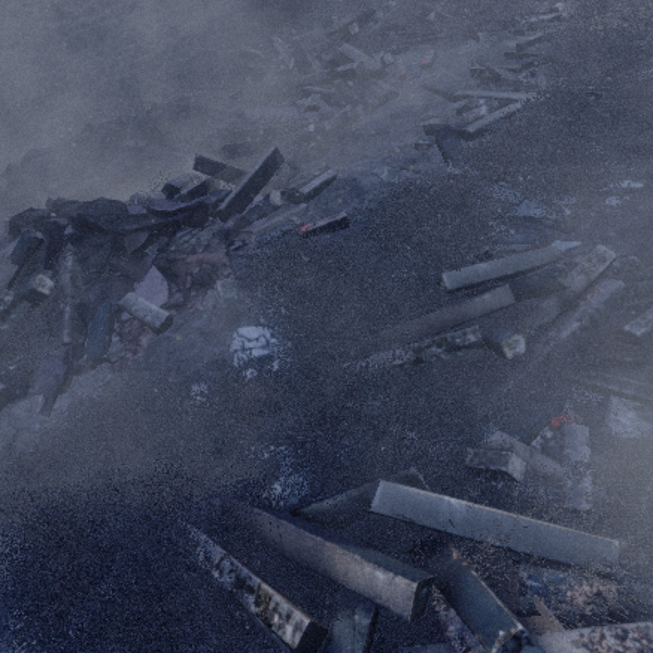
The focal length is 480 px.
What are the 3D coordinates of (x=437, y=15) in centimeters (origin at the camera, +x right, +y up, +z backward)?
(239, 679, -1117)

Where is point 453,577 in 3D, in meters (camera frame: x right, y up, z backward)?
(0.68, -1.37, -2.55)

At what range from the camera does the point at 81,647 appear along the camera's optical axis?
8.49 feet

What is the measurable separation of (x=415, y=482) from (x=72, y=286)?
4.61 meters

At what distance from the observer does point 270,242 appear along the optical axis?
560 centimetres

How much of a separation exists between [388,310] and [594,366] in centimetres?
175

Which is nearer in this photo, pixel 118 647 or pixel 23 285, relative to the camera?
pixel 118 647

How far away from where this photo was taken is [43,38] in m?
9.94

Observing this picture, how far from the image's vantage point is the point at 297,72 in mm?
9959

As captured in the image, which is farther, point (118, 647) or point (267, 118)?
point (267, 118)

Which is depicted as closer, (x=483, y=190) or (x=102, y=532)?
(x=102, y=532)

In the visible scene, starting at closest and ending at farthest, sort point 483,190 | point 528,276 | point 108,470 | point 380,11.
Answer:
point 108,470, point 528,276, point 483,190, point 380,11

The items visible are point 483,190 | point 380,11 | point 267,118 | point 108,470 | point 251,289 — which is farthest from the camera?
point 380,11

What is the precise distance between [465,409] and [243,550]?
198cm

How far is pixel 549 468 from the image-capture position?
3.30 metres

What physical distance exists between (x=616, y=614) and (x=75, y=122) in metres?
12.8

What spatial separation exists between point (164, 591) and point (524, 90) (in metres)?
8.36

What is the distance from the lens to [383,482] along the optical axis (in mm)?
2948

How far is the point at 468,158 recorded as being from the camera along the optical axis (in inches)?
249

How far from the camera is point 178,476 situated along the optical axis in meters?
3.45

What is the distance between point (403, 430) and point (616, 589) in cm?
153

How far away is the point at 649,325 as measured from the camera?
3.81 metres

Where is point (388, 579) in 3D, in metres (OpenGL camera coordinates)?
(0.32, -1.33, -2.44)
